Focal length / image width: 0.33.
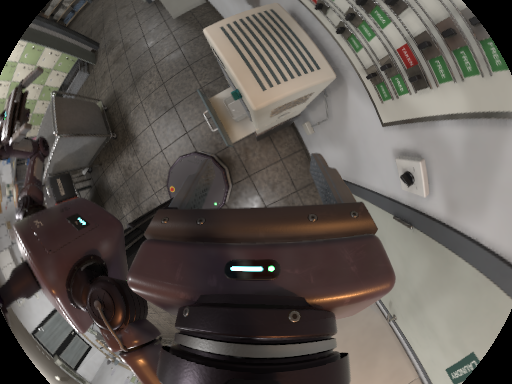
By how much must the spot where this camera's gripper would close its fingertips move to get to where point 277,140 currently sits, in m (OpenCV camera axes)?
(0.176, -0.407, 1.215)

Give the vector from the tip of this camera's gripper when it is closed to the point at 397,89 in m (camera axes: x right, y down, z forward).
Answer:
(0.303, -0.196, 0.067)

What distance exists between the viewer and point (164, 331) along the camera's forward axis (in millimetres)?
2164

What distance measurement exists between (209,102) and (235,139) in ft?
0.91

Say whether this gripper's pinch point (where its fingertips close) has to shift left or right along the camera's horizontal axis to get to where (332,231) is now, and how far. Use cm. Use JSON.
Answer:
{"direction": "right", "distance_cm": 2.6}

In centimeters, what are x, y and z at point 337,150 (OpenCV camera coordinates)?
(40.9, -20.9, 76.8)

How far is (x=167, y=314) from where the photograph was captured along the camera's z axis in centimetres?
198.4

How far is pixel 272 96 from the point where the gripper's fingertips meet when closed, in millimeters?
326

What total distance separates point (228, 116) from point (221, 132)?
0.632ft

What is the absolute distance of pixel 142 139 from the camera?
1.39 metres

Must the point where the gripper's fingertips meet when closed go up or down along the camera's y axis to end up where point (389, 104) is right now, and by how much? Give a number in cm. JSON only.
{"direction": "up", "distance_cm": 18.4}

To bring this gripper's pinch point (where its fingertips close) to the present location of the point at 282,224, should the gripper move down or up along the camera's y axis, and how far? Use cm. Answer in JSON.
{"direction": "down", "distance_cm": 4.1}

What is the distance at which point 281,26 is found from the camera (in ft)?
1.10

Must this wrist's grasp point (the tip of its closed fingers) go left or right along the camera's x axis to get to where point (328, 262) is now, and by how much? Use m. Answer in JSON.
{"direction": "right", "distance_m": 0.020}

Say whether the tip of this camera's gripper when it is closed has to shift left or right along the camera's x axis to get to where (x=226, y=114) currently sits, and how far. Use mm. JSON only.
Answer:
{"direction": "left", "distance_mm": 177}

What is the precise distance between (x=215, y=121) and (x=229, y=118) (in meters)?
0.17

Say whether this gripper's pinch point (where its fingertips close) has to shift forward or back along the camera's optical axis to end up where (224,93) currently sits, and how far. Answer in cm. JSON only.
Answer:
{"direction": "forward", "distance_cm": 71.7}

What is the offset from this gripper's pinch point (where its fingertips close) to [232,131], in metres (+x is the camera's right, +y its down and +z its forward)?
(-0.141, -0.323, 0.770)

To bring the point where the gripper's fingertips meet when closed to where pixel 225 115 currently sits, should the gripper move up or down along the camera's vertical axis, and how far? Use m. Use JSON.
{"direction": "up", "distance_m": 0.419}

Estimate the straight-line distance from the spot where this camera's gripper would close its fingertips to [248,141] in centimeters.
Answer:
128.9
